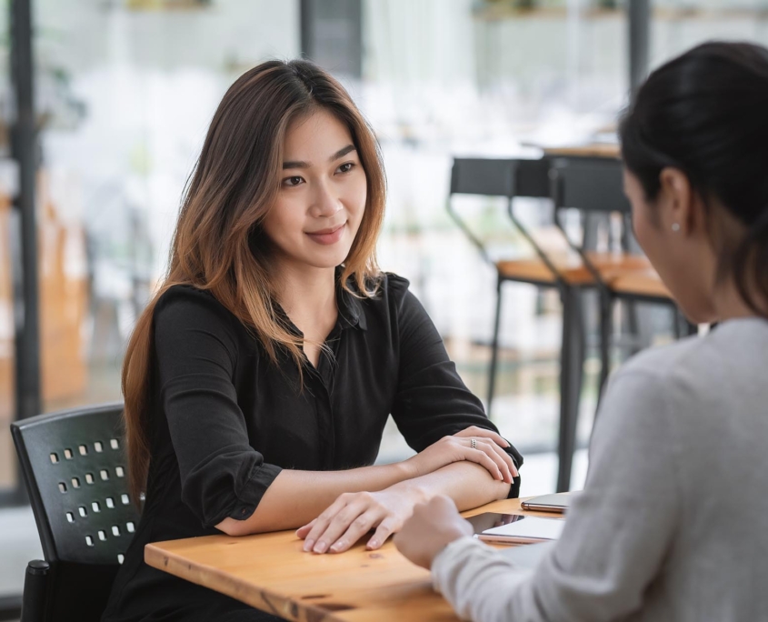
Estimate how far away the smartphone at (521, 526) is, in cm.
275.5
